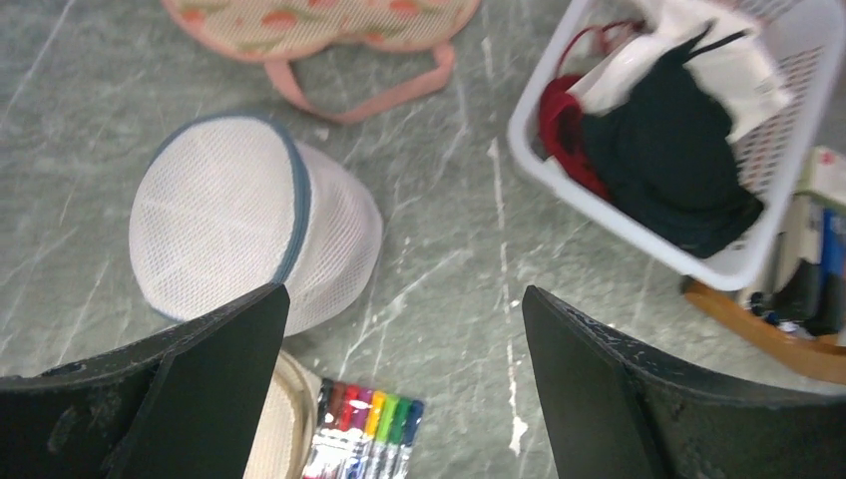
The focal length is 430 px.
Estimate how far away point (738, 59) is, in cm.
36.9
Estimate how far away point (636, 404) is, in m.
0.072
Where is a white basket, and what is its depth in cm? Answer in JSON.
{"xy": [806, 29], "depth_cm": 45.4}
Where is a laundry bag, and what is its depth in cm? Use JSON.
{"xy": [253, 215], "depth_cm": 30.6}
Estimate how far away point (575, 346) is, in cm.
9.9
